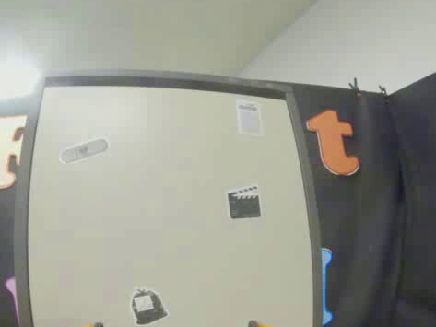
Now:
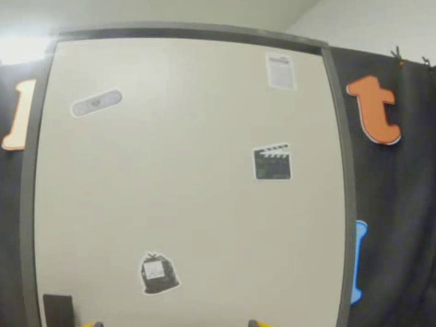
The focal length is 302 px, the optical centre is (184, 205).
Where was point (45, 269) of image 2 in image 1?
[39, 304]
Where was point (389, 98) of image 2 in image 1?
[347, 130]
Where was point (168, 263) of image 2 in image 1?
[156, 297]
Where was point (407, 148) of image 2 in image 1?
[366, 176]
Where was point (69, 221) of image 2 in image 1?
[62, 261]
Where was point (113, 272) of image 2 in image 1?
[106, 306]
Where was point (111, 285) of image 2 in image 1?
[104, 318]
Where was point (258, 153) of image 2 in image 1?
[231, 195]
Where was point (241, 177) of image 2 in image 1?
[217, 218]
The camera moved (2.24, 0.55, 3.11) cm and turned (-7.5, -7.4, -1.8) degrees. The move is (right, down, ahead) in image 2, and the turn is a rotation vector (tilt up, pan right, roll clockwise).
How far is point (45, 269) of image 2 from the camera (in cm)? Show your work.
In image 1: (39, 304)
Lens distortion: too large to triangulate
Depth: about 26.7 cm
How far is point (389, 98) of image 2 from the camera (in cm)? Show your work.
In image 1: (347, 130)
Lens distortion: too large to triangulate
Depth: about 71.4 cm
